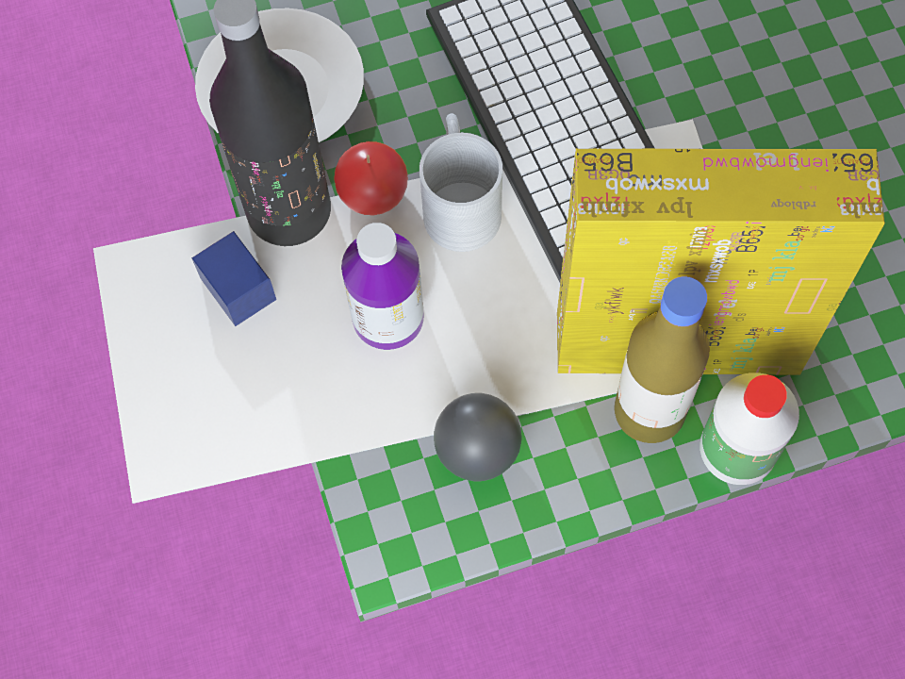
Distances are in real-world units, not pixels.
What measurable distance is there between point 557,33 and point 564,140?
0.362 feet

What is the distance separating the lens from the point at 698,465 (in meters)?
1.205

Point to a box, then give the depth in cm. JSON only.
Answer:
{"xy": [718, 235], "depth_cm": 99.0}

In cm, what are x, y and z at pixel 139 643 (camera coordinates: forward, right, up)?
(208.2, -44.4, -43.2)

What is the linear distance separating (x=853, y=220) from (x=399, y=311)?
37.7 cm

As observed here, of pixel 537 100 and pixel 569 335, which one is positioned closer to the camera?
pixel 569 335

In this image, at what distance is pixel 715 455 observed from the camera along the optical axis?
116.7 cm

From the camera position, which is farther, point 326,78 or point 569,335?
point 326,78

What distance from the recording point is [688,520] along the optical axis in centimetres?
213.3

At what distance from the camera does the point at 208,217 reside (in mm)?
2337

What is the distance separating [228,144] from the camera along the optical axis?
1142mm

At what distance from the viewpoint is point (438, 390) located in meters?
1.233

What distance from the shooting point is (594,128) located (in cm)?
130.6

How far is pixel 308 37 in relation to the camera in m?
1.358

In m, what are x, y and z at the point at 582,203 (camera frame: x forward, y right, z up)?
(0.980, 0.087, 0.091)

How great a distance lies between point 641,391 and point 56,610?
126.5 cm

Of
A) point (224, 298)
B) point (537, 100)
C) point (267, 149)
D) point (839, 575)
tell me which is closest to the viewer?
point (267, 149)

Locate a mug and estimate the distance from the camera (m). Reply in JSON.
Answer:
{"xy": [461, 180], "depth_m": 1.299}

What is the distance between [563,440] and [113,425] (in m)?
1.161
